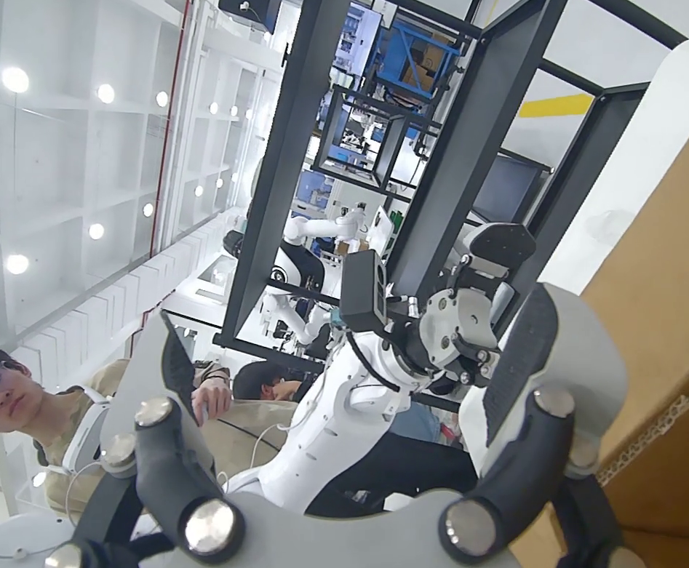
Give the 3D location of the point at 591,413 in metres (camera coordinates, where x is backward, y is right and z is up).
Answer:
(-0.071, 0.051, -0.028)

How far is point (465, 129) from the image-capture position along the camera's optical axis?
0.68 m

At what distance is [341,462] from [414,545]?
435mm

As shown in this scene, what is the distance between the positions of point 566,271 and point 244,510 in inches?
20.15

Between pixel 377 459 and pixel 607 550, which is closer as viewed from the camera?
pixel 607 550

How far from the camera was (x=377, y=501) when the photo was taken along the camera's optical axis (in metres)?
0.89

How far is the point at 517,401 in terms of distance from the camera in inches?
3.04

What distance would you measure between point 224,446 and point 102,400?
329 millimetres

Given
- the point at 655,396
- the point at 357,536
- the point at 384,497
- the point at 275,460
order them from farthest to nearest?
the point at 384,497, the point at 275,460, the point at 655,396, the point at 357,536

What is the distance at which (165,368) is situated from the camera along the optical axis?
94 millimetres

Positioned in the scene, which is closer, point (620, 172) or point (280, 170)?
point (620, 172)

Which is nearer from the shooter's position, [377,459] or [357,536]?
[357,536]

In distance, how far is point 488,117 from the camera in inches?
22.62

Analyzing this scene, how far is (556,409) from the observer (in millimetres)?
67

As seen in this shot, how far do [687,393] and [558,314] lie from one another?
0.11m

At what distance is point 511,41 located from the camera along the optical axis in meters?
0.58

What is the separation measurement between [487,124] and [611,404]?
59.6cm

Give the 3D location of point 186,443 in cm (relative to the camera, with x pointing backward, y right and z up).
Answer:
(-7.8, -3.4, -3.5)

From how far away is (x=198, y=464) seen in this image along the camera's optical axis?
0.248 feet

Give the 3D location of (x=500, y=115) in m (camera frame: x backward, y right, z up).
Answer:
(-0.534, 0.242, 0.260)

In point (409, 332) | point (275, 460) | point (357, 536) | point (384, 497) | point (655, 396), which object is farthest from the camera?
point (384, 497)

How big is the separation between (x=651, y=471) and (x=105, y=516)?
0.692 ft

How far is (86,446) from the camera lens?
0.77 meters
